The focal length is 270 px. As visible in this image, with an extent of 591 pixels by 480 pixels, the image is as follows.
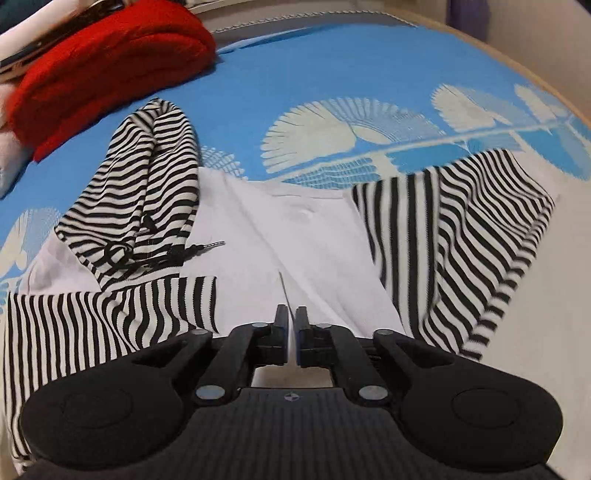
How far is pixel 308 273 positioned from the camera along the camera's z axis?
23.7cm

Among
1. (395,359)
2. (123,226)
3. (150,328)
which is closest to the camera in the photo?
(395,359)

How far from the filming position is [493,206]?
266 mm

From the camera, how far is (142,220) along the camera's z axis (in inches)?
11.86

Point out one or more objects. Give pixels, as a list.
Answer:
- hood cord [199, 247]

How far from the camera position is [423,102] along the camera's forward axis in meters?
0.40

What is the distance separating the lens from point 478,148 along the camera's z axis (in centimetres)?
32.6

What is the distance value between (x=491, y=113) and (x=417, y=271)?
0.42 m

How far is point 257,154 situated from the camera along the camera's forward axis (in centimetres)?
35.2

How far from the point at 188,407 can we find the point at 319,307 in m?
0.17

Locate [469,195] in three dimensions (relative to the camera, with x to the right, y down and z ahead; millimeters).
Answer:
(197, -59, 261)

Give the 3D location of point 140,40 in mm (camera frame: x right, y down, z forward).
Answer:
(-329, -448, 396)

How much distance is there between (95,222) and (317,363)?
0.36 meters

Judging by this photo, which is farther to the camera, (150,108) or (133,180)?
(150,108)

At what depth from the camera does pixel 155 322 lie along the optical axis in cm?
22.3

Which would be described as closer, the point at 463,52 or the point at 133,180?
the point at 133,180

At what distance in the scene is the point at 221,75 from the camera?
21.10 inches

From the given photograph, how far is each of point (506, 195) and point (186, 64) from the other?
2.240 ft
